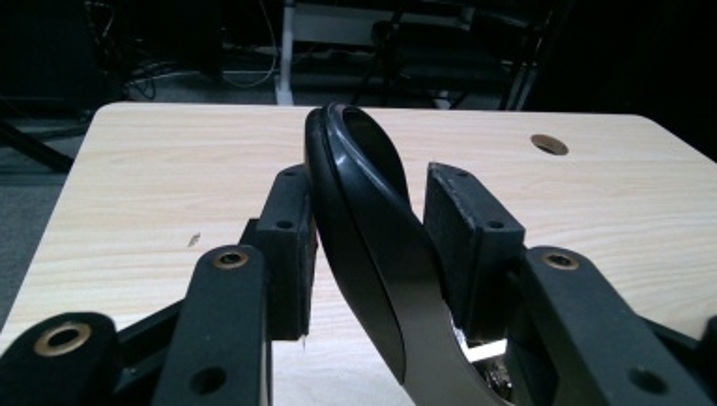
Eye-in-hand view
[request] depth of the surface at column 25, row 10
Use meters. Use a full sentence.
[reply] Relative to the camera, the surface at column 25, row 10 sits at a depth of 1.15m.
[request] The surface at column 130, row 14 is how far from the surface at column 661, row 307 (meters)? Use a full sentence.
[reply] distance from the surface at column 661, row 307 to the surface at column 130, row 14 is roughly 2.05m
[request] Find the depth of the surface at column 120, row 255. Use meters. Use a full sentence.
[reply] The z-distance from the camera to the surface at column 120, row 255 is 0.30m.
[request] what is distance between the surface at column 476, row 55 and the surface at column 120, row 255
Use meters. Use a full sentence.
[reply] A string stretched from the surface at column 476, row 55 to the surface at column 120, row 255 would measure 1.33m.
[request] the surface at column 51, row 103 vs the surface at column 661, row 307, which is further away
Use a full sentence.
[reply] In this photo, of the surface at column 51, row 103 and the surface at column 661, row 307, the more distant one is the surface at column 51, row 103.
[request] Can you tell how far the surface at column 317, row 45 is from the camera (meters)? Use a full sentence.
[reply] The surface at column 317, row 45 lies at roughly 2.11m from the camera.
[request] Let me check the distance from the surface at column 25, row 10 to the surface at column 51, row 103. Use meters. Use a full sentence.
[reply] The segment joining the surface at column 25, row 10 and the surface at column 51, row 103 has a length of 0.30m.
